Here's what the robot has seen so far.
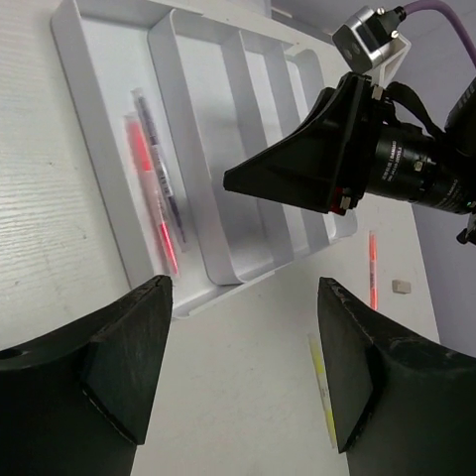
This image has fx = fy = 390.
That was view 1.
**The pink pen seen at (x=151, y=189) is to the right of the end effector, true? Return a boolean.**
False

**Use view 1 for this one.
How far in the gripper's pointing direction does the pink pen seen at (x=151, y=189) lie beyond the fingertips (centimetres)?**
17.5 centimeters.

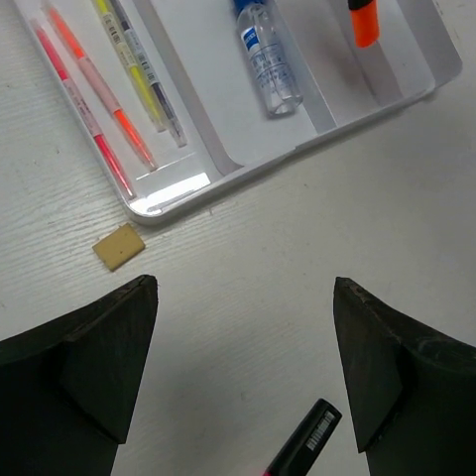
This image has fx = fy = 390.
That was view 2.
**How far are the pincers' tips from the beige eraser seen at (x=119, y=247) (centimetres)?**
17.0 centimeters.

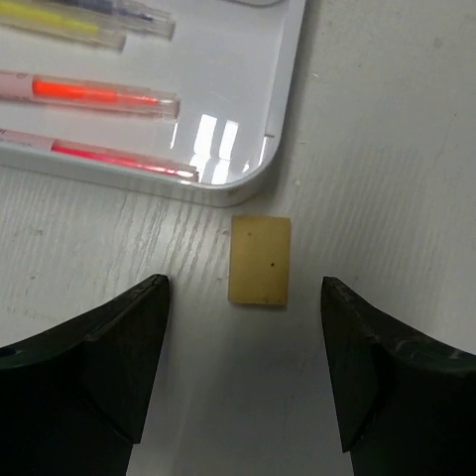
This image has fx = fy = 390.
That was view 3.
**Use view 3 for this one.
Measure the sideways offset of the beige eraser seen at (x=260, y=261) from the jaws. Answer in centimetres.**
0.6 centimeters right.

